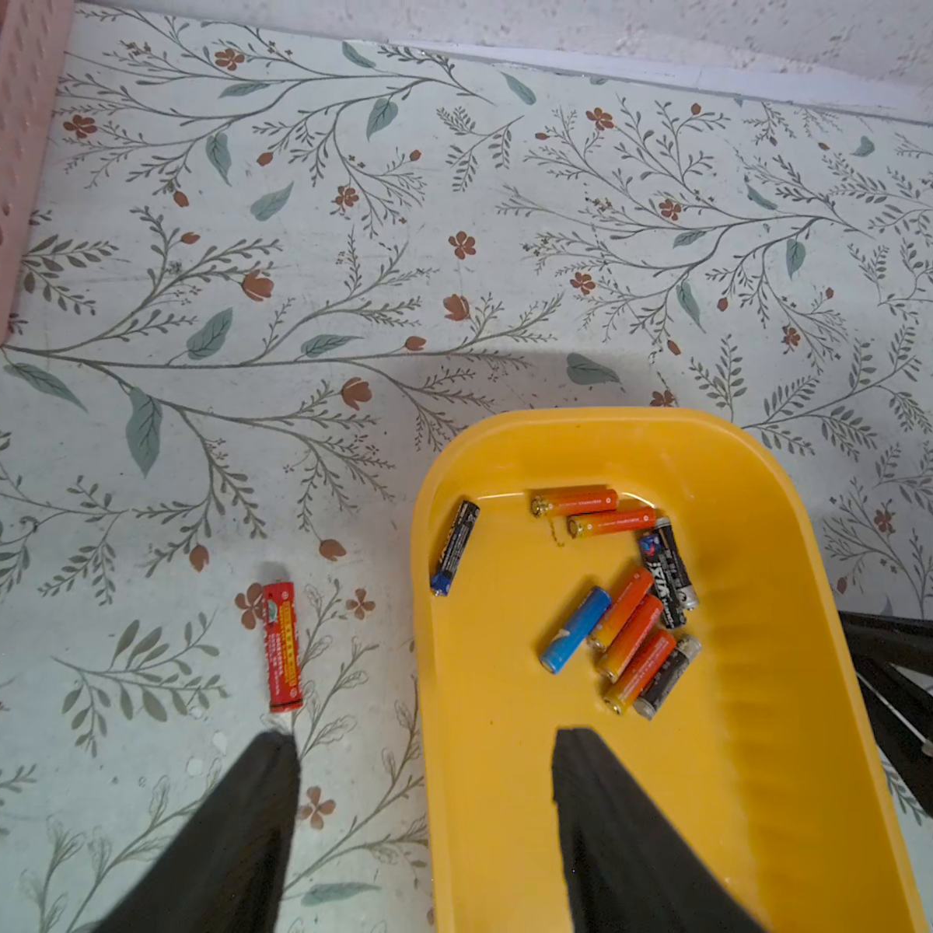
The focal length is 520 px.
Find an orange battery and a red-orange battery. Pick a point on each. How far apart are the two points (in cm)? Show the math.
Orange battery: pixel (638, 585), depth: about 25.0 cm
Red-orange battery: pixel (658, 646), depth: about 24.2 cm
Gap in the image plane: about 2.6 cm
Depth gap = 25.0 - 24.2 = 0.8 cm
Distance = sqrt(gap in the image plane^2 + depth gap^2) = sqrt(2.6^2 + 0.8^2) = 2.7 cm
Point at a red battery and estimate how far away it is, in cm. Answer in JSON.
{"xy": [285, 694], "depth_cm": 20.8}
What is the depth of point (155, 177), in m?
0.275
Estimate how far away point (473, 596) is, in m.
0.238
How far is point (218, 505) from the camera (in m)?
0.237
